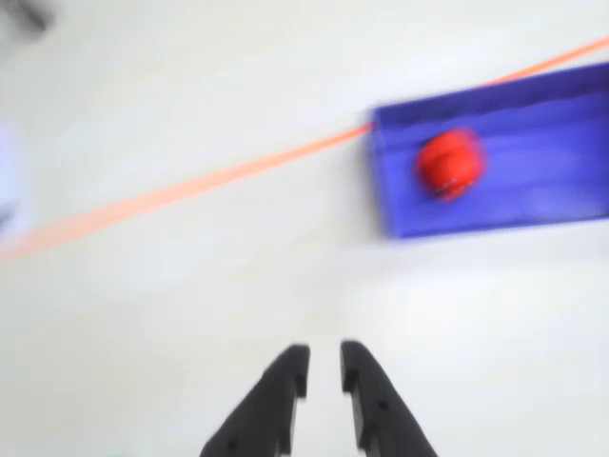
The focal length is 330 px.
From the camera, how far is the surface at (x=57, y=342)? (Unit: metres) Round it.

0.31 metres.

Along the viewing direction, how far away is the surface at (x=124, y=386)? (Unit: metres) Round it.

0.29 metres.

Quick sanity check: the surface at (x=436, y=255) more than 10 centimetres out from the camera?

Yes.

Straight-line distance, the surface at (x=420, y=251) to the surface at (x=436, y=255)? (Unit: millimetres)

13 millimetres.

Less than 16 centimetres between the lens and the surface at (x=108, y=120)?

No.

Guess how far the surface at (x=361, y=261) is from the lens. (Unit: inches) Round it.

11 inches.

